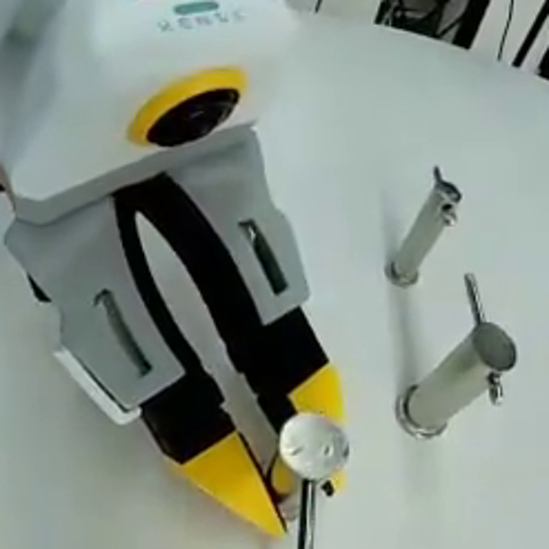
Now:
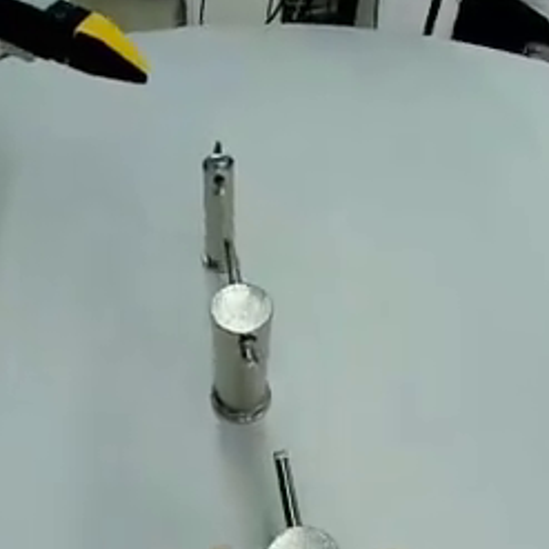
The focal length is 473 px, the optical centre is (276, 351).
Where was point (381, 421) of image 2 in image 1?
[520, 454]
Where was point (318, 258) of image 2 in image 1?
[477, 290]
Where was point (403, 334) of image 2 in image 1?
[541, 378]
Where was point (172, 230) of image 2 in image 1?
[345, 228]
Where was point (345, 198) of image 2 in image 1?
[496, 235]
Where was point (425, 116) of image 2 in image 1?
out of view
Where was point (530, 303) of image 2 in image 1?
out of view
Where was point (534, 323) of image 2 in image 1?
out of view
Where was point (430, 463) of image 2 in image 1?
out of view
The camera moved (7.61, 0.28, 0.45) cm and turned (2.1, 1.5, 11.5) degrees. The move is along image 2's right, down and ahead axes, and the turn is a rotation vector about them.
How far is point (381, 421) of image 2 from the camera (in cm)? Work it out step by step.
Match in image 1: (520, 454)
Lens distortion: too large to triangulate
Estimated depth ≈ 20.1 cm
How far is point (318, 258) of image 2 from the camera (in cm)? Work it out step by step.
Match in image 1: (477, 290)
Lens distortion: too large to triangulate
Estimated depth ≈ 24.8 cm
